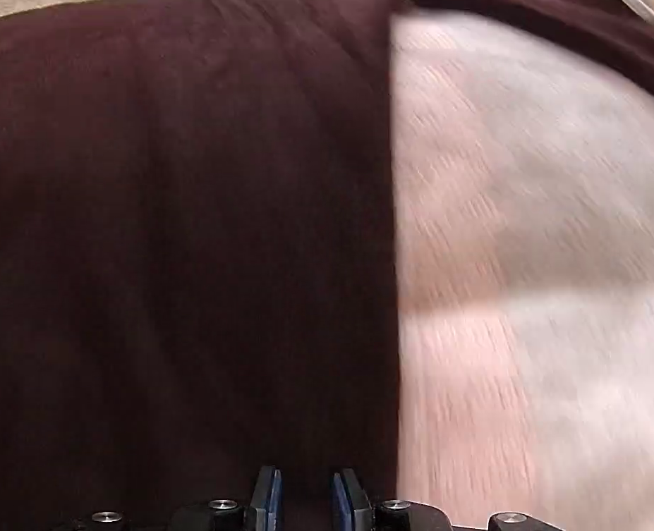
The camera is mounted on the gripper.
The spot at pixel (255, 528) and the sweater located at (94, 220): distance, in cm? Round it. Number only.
14
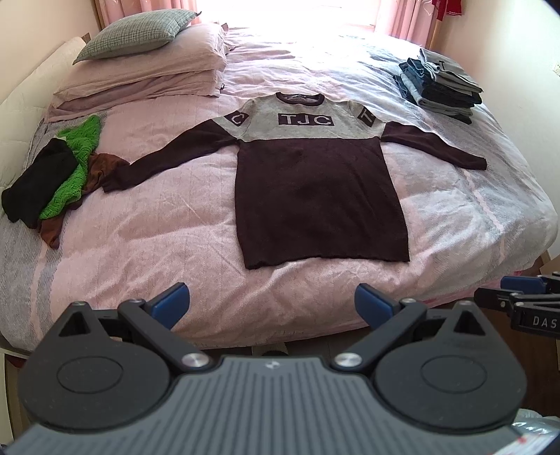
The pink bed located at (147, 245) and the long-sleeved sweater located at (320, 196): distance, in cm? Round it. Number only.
38
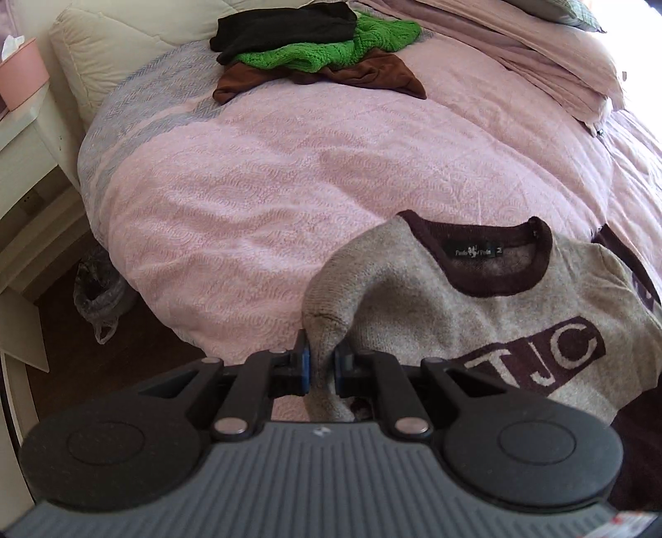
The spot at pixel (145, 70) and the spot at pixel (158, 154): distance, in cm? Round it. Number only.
40
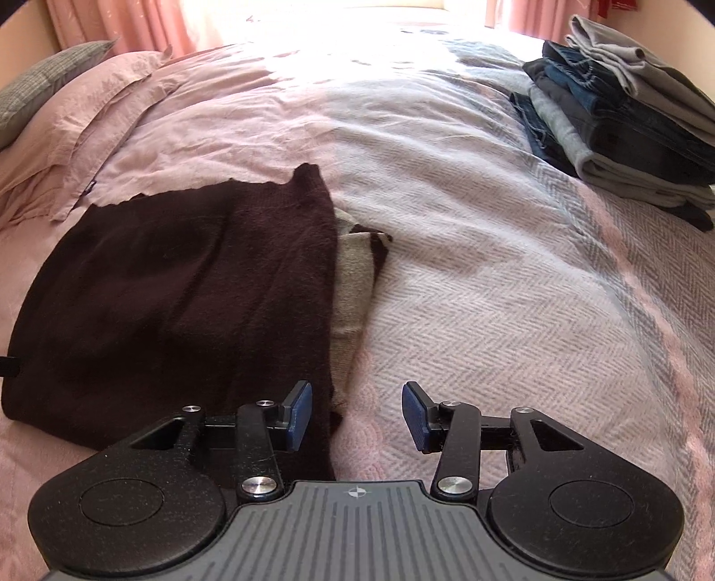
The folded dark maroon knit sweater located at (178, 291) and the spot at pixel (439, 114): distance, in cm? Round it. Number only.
40
